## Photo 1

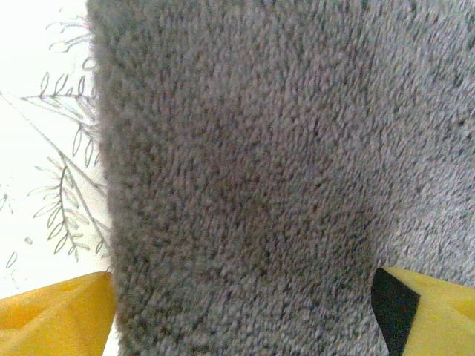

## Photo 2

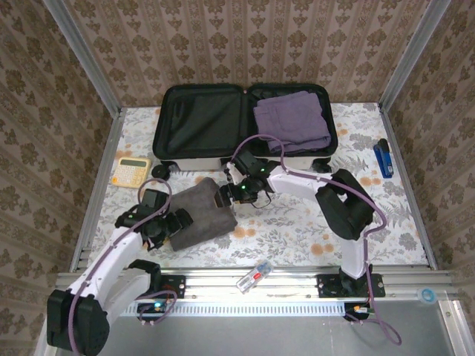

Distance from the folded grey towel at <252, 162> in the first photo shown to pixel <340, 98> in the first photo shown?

roughly 1.5 in

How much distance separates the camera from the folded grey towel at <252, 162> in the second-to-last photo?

Close to 3.9 in.

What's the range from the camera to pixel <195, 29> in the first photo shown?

Maybe 3.6 in.

